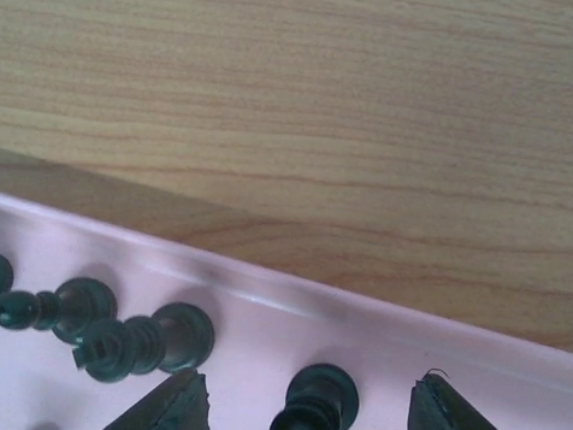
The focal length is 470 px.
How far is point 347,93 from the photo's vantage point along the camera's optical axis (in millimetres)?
141

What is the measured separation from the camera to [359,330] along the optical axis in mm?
124

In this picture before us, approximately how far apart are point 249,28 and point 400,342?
0.106m

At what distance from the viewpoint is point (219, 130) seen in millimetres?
147

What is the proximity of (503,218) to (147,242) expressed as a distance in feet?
0.317

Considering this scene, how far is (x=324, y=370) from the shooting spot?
0.390 feet

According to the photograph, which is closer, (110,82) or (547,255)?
(547,255)

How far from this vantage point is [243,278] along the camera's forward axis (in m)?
0.125

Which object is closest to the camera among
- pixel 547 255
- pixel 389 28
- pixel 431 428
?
pixel 431 428

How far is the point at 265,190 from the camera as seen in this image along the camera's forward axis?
140mm

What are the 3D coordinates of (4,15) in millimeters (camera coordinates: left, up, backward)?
(100, 70, -172)

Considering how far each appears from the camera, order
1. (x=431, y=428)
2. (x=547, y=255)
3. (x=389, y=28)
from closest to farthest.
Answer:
(x=431, y=428) < (x=547, y=255) < (x=389, y=28)

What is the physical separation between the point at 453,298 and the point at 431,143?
0.044 m

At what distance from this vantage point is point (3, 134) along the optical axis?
16.3 cm

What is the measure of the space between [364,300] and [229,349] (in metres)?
0.042

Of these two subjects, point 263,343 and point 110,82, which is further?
point 110,82

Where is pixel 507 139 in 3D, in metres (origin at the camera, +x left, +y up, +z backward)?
(-0.061, 0.021, -0.129)

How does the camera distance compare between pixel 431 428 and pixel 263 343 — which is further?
pixel 263 343

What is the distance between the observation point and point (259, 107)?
0.146 meters

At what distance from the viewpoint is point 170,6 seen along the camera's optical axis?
159 mm

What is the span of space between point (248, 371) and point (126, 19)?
0.121 metres

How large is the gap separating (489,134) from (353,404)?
0.082 metres

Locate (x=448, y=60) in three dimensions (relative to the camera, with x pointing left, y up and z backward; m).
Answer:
(-0.047, 0.045, -0.136)
